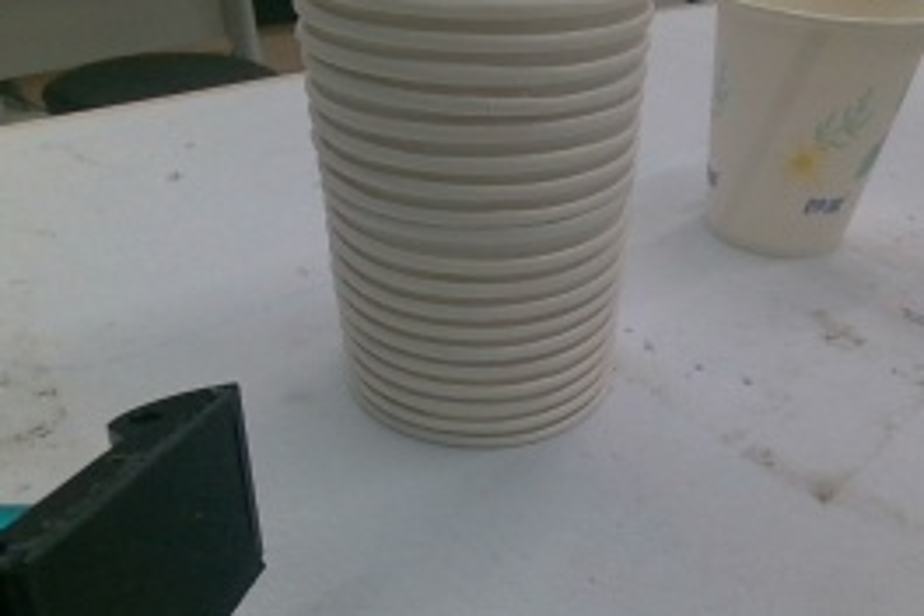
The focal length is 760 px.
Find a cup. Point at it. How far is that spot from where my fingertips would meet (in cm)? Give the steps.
Where the fingertips would meet: at (611, 456), depth ≈ 11.4 cm
Cup: at (820, 47), depth ≈ 22.7 cm
Ahead = object depth - fingertip depth = 22.7 - 11.4 = 11.3 cm
Right of the fingertips ≈ 7.3 cm
Down from the fingertips ≈ -11.5 cm
Distance = √(ahead² + right² + down²) = √(11.3² + 7.3² + (-11.5)²) = 17.7 cm
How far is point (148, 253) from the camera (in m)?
0.255
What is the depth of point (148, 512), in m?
0.071
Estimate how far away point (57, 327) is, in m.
0.218
